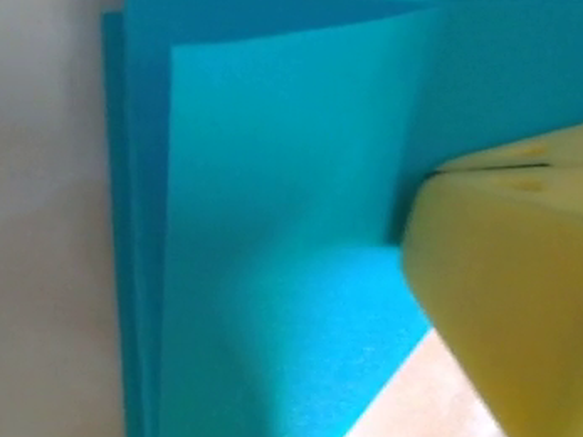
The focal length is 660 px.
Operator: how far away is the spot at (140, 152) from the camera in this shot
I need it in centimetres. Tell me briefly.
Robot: The camera is separated from the spot at (140, 152) by 6.9 cm.
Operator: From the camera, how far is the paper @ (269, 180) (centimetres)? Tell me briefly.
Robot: The camera is separated from the paper @ (269, 180) by 7.9 cm.
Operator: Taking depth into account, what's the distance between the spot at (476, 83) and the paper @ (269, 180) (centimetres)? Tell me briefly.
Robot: The distance from the spot at (476, 83) to the paper @ (269, 180) is 3.4 cm.
